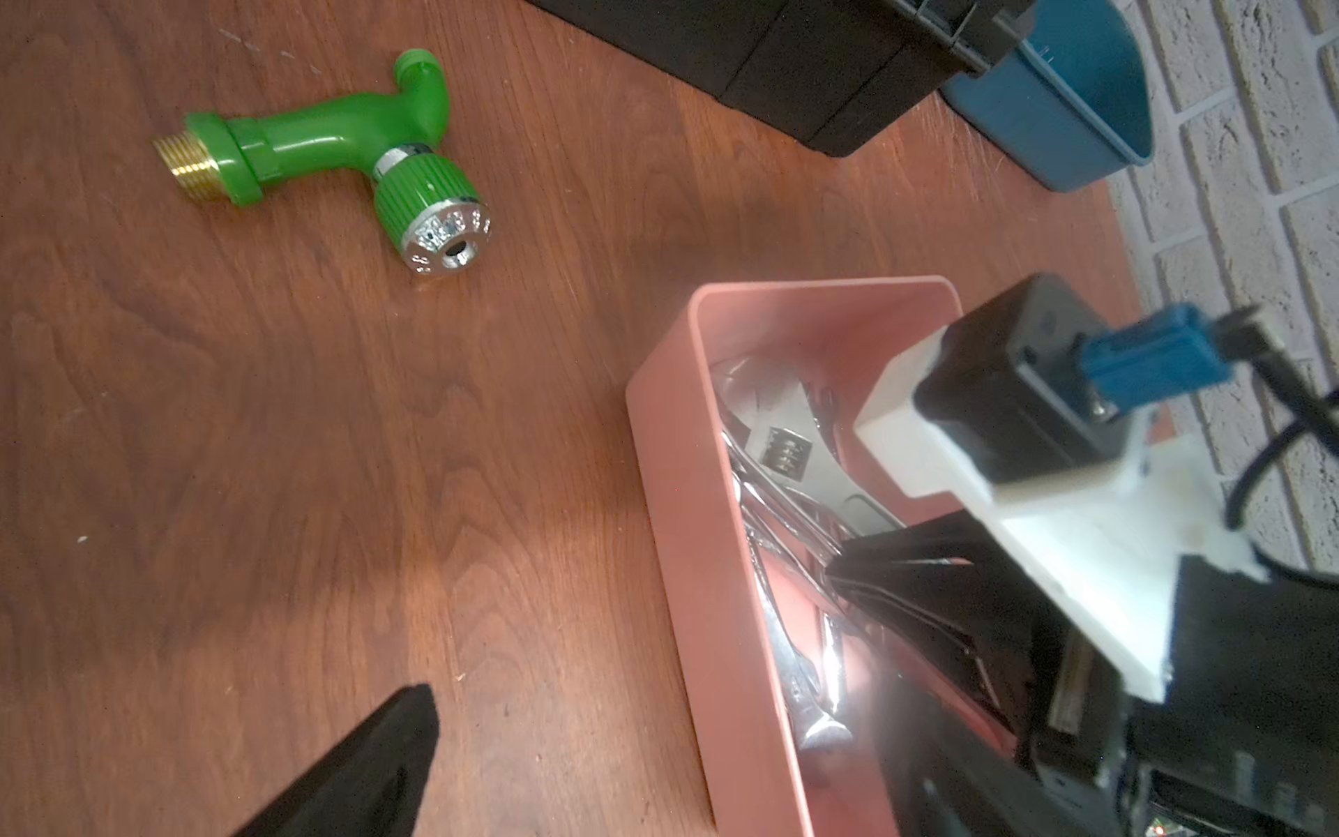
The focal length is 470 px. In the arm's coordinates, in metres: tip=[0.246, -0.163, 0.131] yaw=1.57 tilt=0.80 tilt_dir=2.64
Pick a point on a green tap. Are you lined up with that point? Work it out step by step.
Green tap: pixel (369, 132)
Spot straight below the gripper: (538, 605)
Gap right in the image ≈ -0.078 m
Gap up in the image ≈ 0.168 m
Image right, in the arm's axes = (cos(yaw), sin(yaw)) = (cos(1.57), sin(1.57)) = (0.001, 1.000)
Image up, in the arm's axes = (-sin(yaw), cos(yaw)) = (-1.000, 0.001)
Move = gap right × image right + gap up × image up = -0.078 × (0.001, 1.000) + 0.168 × (-1.000, 0.001) = (-0.168, -0.078) m
Target = tip + move = (0.246, -0.163) + (-0.168, -0.078) = (0.078, -0.241) m
Length of the move = √((-0.168)² + (-0.078)²) = 0.185 m
Lined up (within 0.02 m)? 0.185 ≥ 0.02, so no
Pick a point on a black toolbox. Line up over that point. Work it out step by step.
Black toolbox: pixel (825, 68)
Spot straight below the gripper: (538, 605)
Gap right in the image ≈ 0.132 m
Gap up in the image ≈ 0.266 m
Image right, in the arm's axes = (cos(yaw), sin(yaw)) = (cos(1.57), sin(1.57)) = (0.001, 1.000)
Image up, in the arm's axes = (-sin(yaw), cos(yaw)) = (-1.000, 0.001)
Move = gap right × image right + gap up × image up = 0.132 × (0.001, 1.000) + 0.266 × (-1.000, 0.001) = (-0.266, 0.132) m
Target = tip + move = (0.246, -0.163) + (-0.266, 0.132) = (-0.020, -0.031) m
Length of the move = √((-0.266)² + 0.132²) = 0.297 m
Already lined up (within 0.02 m)? 0.297 ≥ 0.02, so no
